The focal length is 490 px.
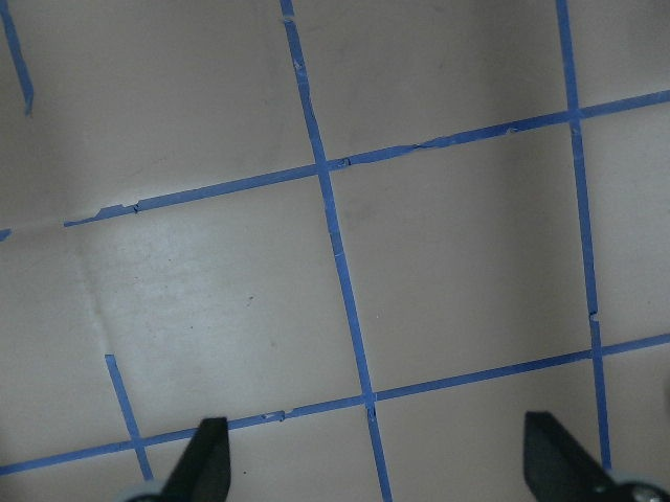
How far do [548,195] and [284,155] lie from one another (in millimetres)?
254

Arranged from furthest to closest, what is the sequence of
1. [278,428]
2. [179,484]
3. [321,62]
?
1. [278,428]
2. [321,62]
3. [179,484]

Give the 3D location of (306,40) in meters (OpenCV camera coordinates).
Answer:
(-0.028, -0.188, 0.433)

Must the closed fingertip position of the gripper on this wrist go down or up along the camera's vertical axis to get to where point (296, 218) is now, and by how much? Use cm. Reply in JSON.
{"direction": "up", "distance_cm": 8.9}

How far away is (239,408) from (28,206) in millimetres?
284

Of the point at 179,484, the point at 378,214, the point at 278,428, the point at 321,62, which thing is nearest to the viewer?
the point at 179,484

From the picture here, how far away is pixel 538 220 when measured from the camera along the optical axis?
18.53 inches

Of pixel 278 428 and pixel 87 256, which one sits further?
pixel 278 428

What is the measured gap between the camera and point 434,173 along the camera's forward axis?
0.460 meters

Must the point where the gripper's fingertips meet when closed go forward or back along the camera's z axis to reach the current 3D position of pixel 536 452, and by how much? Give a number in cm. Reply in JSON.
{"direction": "back", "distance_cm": 2.4}

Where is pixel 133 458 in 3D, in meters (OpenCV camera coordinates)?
(-0.216, 0.221, 0.516)

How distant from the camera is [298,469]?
1.715 feet

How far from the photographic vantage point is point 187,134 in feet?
1.471

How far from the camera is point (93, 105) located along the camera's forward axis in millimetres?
441

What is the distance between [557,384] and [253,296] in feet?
1.072

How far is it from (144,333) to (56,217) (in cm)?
13.9

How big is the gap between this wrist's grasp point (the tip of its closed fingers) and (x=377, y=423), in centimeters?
37.5

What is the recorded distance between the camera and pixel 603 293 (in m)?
0.487

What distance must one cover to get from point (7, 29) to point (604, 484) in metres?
0.535

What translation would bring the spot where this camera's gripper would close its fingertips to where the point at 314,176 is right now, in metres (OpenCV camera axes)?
(-0.033, -0.128, 0.298)

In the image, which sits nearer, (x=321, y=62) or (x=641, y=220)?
(x=321, y=62)

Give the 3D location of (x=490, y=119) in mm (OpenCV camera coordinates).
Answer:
(142, -122, 450)

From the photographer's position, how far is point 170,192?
0.459 metres

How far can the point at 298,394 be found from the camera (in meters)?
0.505

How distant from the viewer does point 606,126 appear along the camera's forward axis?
453 mm

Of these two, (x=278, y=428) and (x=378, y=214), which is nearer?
(x=378, y=214)

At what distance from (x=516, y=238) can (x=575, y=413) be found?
0.669 feet
